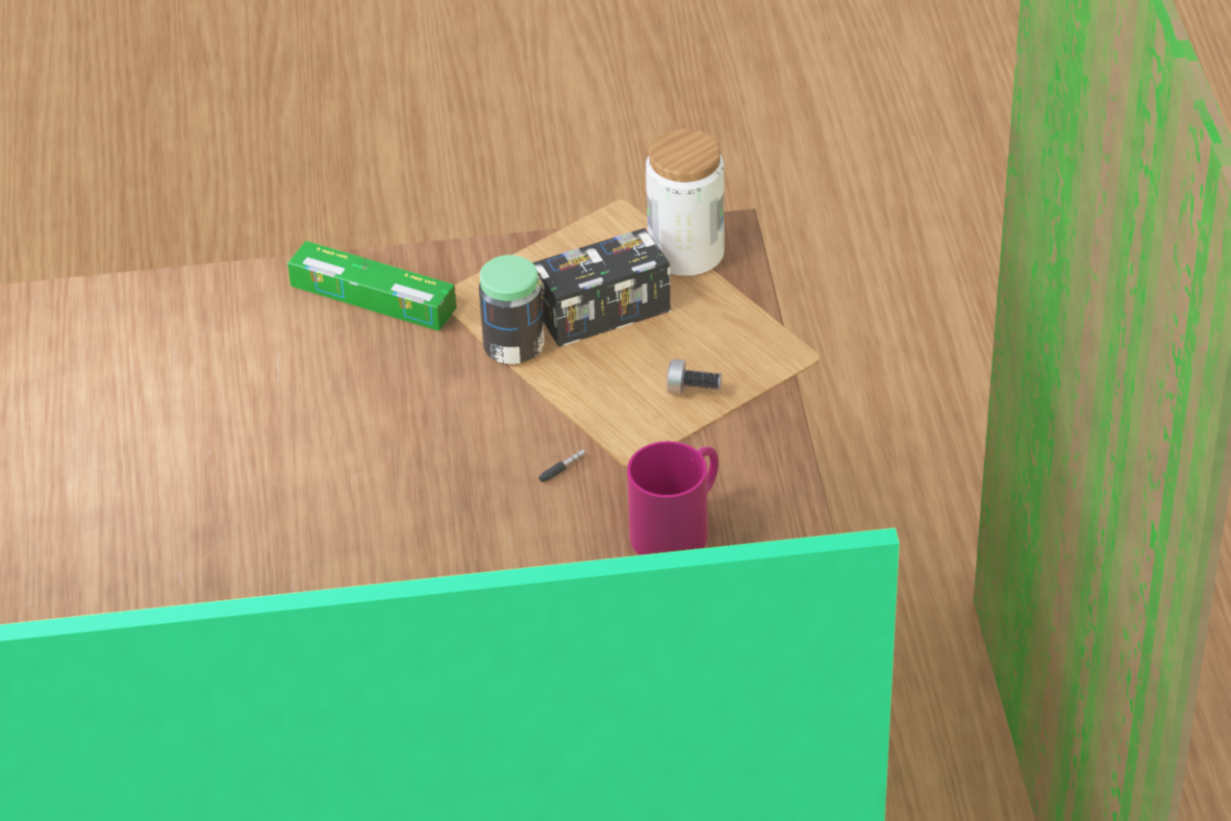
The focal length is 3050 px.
**Question:** Distance, the box at (372, 286) to the plug at (560, 466), in feet? Roughly is fine. Tell me briefly.
**Answer:** Somewhere around 1 foot.

**Question:** Distance, the surface at (633, 180) to the jar at (687, 200), in feet? Roughly is fine. Tell me briefly.
**Answer:** Somewhere around 5 feet.

**Question:** Distance, the mug at (669, 497) to the surface at (322, 259), in feet? Roughly is fine. Tell me briefly.
**Answer:** Somewhere around 2 feet.

**Question:** Depth of the surface at (682, 169) from the viewer, in feet? Roughly is fine. Tell me briefly.
**Answer:** Around 11 feet.

**Question:** Determine the distance from the surface at (540, 649) to the surface at (682, 169). Use feet. Roughly is fine. Tell me briefly.
**Answer:** Around 2 feet, point to point.

**Question:** Estimate how far from the lens the plug at (560, 466) is. Use feet. Roughly is fine. Tell me briefly.
**Answer:** Roughly 11 feet.

**Question:** Is the separation between the jar at (687, 200) and the camera under 30 feet? Reply YES or NO.
**Answer:** YES

